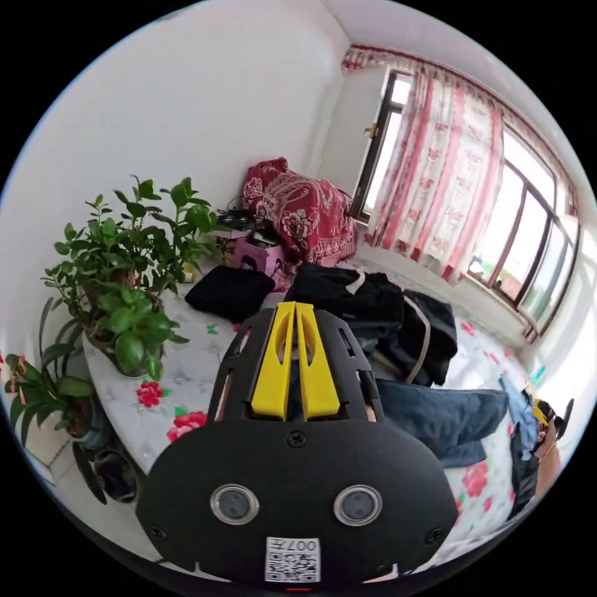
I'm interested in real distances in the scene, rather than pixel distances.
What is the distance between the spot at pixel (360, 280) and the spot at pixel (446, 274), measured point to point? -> 140.4 cm
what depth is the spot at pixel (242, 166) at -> 85.1 cm
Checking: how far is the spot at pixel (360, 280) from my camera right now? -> 51.2 cm
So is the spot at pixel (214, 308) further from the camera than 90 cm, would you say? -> Nope
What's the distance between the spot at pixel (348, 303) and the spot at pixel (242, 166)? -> 105.9 cm
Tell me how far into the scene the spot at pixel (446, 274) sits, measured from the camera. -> 126.9 cm
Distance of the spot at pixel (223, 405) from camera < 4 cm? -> Nope
